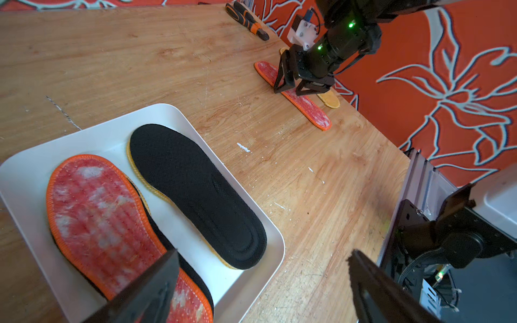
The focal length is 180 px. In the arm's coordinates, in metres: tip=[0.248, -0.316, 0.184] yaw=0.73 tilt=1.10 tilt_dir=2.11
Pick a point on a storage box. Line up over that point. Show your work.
Storage box: pixel (97, 131)
Spot straight below the gripper: (216, 275)
Error right in the picture ≈ -0.169 m
Error up in the picture ≈ 0.138 m
Picture right, in the arm's axes = (cos(yaw), sin(yaw)) = (cos(0.73), sin(0.73)) = (0.745, 0.667)
Picture up, in the arm's axes = (-sin(yaw), cos(yaw)) = (-0.667, 0.745)
Move = error right · picture right + error up · picture up = -0.169 · (0.745, 0.667) + 0.138 · (-0.667, 0.745) = (-0.218, -0.010) m
New position = tip + move = (0.248, -0.316) + (-0.218, -0.010) = (0.030, -0.326) m
Length of the move = √((-0.218)² + (-0.010)²) = 0.218 m
Lined up to begin with (within 0.02 m)? 0.218 ≥ 0.02, so no
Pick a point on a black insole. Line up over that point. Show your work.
Black insole: pixel (196, 192)
Spot straight below the gripper: (216, 275)
Error right in the picture ≈ -0.042 m
Error up in the picture ≈ 0.086 m
Picture right, in the arm's axes = (cos(yaw), sin(yaw)) = (cos(0.73), sin(0.73)) = (0.745, 0.667)
Picture up, in the arm's axes = (-sin(yaw), cos(yaw)) = (-0.667, 0.745)
Move = error right · picture right + error up · picture up = -0.042 · (0.745, 0.667) + 0.086 · (-0.667, 0.745) = (-0.089, 0.036) m
New position = tip + move = (0.248, -0.316) + (-0.089, 0.036) = (0.159, -0.280) m
Length of the move = √((-0.089)² + 0.036²) = 0.096 m
Lined up to begin with (within 0.02 m)? 0.096 ≥ 0.02, so no
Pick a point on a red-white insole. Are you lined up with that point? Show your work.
Red-white insole: pixel (103, 218)
Spot straight below the gripper: (216, 275)
Error right in the picture ≈ -0.128 m
Error up in the picture ≈ 0.045 m
Picture right, in the arm's axes = (cos(yaw), sin(yaw)) = (cos(0.73), sin(0.73)) = (0.745, 0.667)
Picture up, in the arm's axes = (-sin(yaw), cos(yaw)) = (-0.667, 0.745)
Move = error right · picture right + error up · picture up = -0.128 · (0.745, 0.667) + 0.045 · (-0.667, 0.745) = (-0.125, -0.052) m
New position = tip + move = (0.248, -0.316) + (-0.125, -0.052) = (0.123, -0.368) m
Length of the move = √((-0.125)² + (-0.052)²) = 0.135 m
Lined up (within 0.02 m)? 0.135 ≥ 0.02, so no
